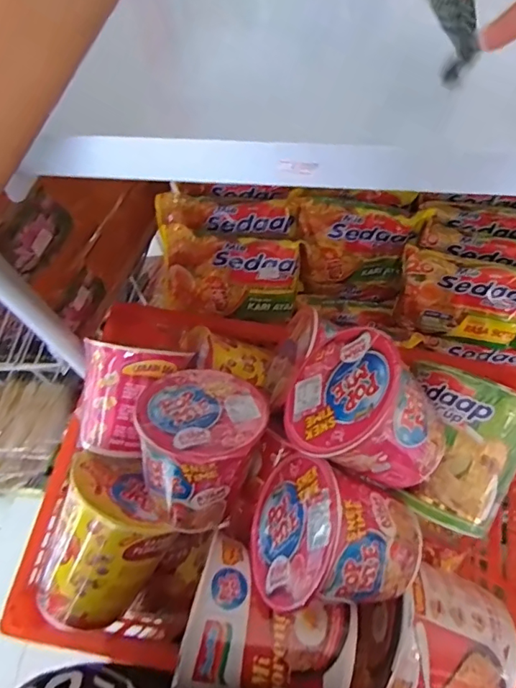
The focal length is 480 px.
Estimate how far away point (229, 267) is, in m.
0.516
